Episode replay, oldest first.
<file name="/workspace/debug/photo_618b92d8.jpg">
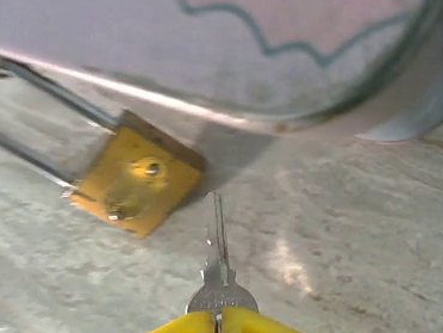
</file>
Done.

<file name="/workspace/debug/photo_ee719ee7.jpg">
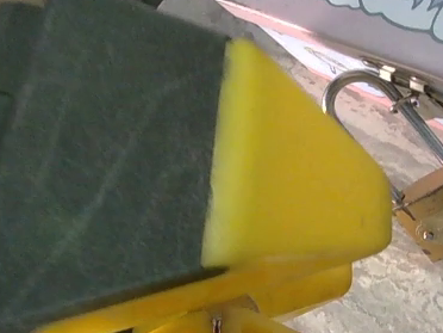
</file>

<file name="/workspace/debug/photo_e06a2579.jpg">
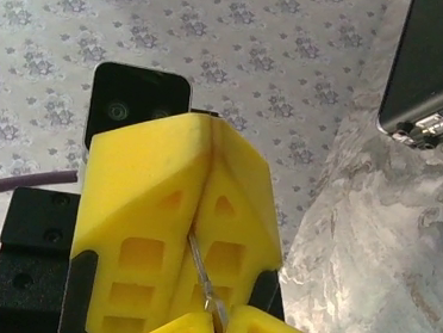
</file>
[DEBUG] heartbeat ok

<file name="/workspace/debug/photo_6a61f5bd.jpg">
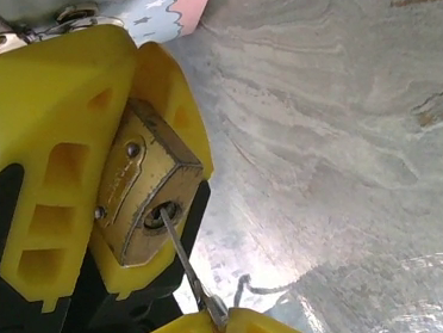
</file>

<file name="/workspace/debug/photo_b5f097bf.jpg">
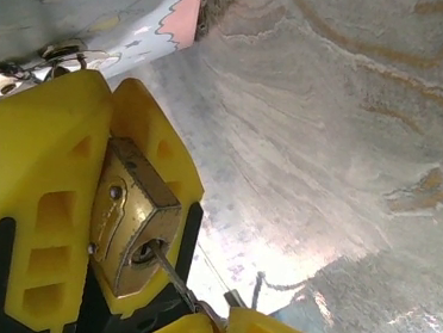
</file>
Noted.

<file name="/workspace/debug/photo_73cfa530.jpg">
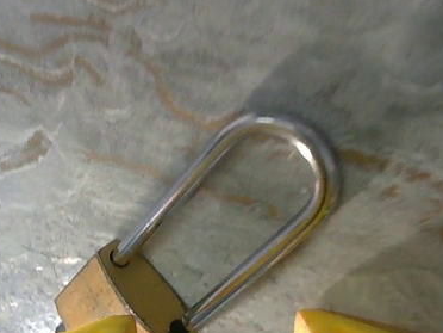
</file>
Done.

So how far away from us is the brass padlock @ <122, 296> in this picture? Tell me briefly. About 10.2 cm from the camera.
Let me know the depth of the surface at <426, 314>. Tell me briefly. Its depth is about 8.1 cm.
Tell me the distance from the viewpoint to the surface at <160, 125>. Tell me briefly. That's 9.4 cm.
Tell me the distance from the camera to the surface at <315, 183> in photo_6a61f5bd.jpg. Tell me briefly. About 14.7 cm.
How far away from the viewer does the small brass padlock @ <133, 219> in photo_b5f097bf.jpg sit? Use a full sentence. The small brass padlock @ <133, 219> in photo_b5f097bf.jpg sits about 10.2 cm away.
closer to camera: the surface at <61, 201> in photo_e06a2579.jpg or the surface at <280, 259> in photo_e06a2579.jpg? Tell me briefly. The nearer one is the surface at <280, 259> in photo_e06a2579.jpg.
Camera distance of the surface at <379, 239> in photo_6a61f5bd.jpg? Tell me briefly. That's 12.1 cm.
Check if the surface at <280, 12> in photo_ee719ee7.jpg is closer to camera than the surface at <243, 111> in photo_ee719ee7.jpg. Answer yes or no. no
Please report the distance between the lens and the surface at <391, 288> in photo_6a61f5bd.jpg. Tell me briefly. Roughly 12.5 cm from the viewpoint.
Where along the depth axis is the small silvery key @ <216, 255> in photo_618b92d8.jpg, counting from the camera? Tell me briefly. About 12.7 cm.
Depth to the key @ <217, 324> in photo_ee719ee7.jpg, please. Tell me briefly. 8.5 cm from the camera.
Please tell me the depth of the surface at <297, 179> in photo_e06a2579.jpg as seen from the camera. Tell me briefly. Depth: 80.1 cm.
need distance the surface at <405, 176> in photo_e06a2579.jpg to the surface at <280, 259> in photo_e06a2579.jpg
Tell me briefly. 44.2 cm
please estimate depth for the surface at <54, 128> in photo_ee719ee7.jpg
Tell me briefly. Approximately 6.3 cm.
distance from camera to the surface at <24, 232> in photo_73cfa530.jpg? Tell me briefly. The surface at <24, 232> in photo_73cfa530.jpg sits about 13.1 cm away.
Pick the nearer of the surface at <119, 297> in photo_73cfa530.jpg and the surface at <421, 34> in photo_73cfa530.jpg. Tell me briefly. Going with the surface at <421, 34> in photo_73cfa530.jpg.
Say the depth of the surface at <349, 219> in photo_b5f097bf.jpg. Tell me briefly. Maybe 12.4 cm.
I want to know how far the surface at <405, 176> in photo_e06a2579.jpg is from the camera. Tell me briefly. The depth is 51.4 cm.
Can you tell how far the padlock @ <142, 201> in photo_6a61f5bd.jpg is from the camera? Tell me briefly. The depth is 9.7 cm.
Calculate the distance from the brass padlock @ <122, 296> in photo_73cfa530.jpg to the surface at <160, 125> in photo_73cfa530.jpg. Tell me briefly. I'd say 3.9 cm.
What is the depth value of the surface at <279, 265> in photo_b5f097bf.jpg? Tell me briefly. Roughly 23.3 cm from the viewpoint.
